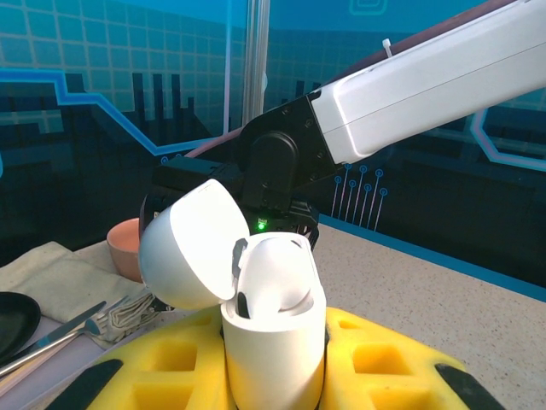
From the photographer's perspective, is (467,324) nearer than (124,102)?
Yes

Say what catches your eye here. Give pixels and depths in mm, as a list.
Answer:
- white charging case (273, 346): 58 mm
- lid (189, 248): 58 mm

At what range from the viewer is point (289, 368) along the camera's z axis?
0.197ft

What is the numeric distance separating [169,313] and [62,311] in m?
0.131

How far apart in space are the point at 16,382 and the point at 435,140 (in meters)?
0.719

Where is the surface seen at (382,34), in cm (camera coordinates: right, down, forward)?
(21.5, -33.2, 64.5)

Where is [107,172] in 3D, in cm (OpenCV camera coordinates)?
(-29.9, -5.7, 59.5)

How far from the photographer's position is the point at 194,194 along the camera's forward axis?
7.2 cm

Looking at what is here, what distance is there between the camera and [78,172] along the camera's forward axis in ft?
1.813

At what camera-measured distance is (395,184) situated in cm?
71.0

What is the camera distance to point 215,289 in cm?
5.9

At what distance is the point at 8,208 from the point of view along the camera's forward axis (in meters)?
0.484

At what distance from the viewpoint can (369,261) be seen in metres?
0.621

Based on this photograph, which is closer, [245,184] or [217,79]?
[245,184]

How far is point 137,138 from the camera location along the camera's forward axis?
0.628 m

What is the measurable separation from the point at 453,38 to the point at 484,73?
0.095ft

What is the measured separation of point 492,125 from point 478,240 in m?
0.218

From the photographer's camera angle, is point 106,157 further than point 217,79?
No
